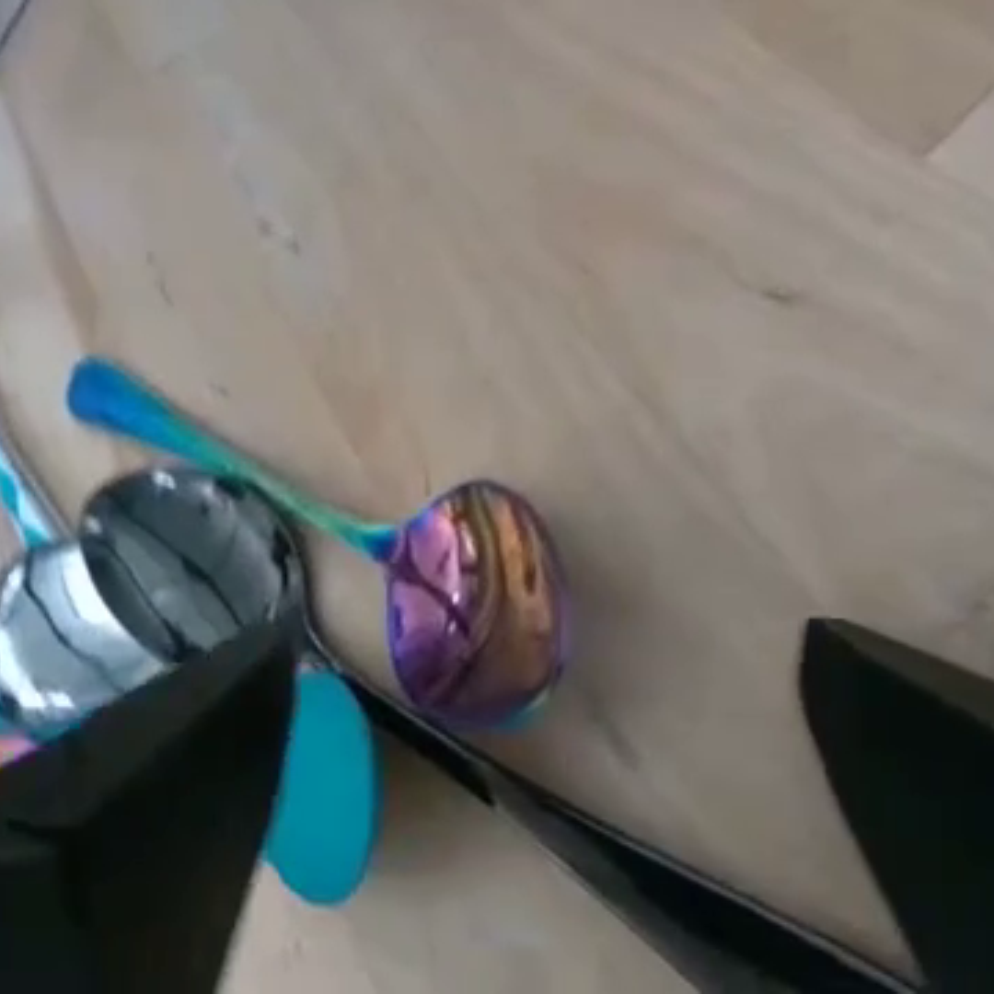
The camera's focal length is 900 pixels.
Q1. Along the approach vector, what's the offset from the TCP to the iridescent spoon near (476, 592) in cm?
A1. 1.1 cm.

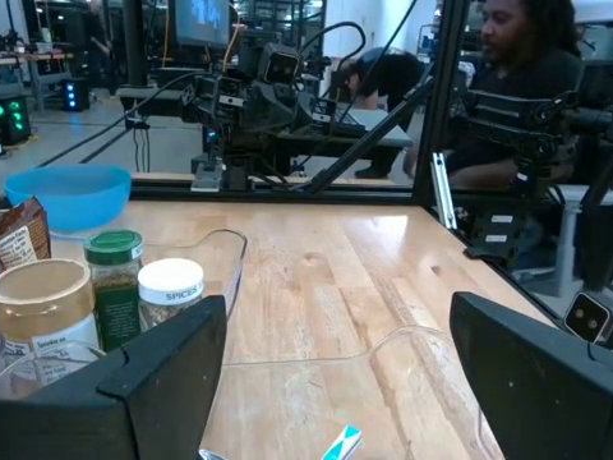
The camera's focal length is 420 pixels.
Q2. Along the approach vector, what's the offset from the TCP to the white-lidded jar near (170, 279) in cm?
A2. 15.8 cm.

